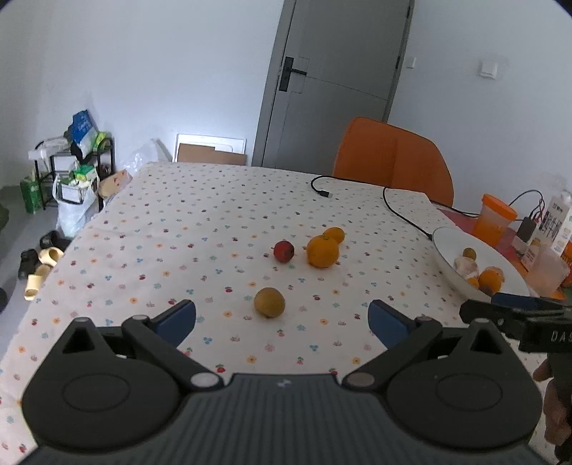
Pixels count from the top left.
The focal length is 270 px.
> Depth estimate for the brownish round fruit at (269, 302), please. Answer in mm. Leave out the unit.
228
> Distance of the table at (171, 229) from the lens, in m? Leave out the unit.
0.318
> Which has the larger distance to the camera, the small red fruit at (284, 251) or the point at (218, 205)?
point at (218, 205)
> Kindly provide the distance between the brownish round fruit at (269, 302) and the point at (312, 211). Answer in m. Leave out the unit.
0.236
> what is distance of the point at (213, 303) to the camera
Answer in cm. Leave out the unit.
23.5
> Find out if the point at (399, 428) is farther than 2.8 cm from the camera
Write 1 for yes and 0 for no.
1
